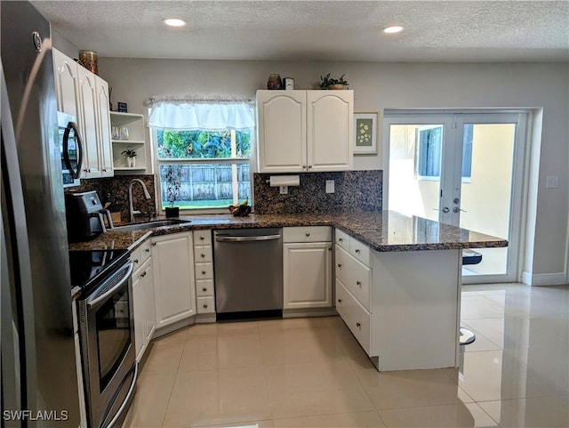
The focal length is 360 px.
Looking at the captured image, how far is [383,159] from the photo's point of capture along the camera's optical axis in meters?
3.98

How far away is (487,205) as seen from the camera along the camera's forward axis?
4.24 metres

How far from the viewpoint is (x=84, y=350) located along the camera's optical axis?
1.52 metres

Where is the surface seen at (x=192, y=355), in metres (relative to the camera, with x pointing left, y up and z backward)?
(0.69, -1.07, -2.74)

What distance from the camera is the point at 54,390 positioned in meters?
0.92

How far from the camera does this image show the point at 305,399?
2.18m

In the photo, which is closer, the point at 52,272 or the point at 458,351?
the point at 52,272

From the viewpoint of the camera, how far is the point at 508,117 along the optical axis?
416 cm

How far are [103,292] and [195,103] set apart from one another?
2451 mm

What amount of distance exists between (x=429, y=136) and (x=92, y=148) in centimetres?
339

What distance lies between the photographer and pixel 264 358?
2682mm

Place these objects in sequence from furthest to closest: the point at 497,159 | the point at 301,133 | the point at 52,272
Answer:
1. the point at 497,159
2. the point at 301,133
3. the point at 52,272

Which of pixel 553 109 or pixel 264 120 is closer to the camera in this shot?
pixel 264 120

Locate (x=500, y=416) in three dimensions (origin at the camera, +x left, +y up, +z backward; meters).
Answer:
(-1.19, -1.12, -2.00)

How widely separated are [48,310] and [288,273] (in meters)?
2.52

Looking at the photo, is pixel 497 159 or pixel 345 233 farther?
pixel 497 159

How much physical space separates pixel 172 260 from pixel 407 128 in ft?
9.37

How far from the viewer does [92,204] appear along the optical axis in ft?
8.13

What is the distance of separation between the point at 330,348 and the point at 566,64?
13.2 feet

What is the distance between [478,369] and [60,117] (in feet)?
10.1

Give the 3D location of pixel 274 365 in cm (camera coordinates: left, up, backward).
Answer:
(7, -107, -258)

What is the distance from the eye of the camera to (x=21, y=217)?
30.0 inches

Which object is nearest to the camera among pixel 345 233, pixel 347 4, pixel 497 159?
pixel 347 4
